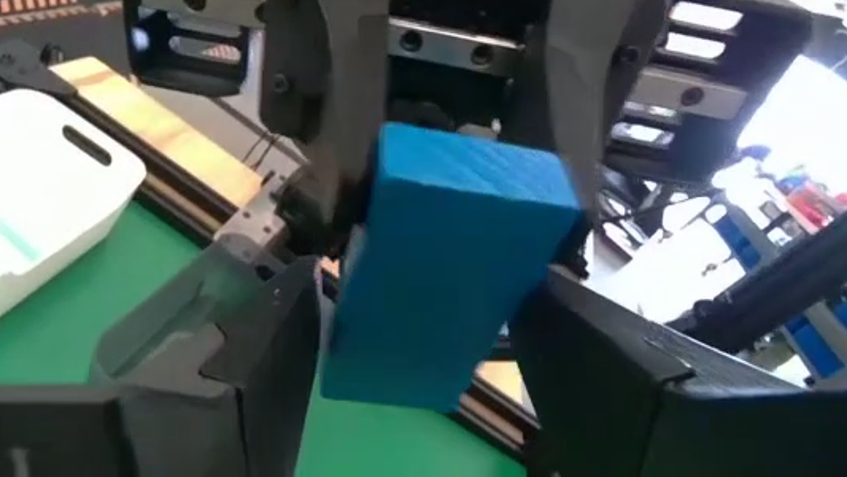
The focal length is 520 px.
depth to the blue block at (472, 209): 0.078 m
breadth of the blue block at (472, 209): 0.032 m
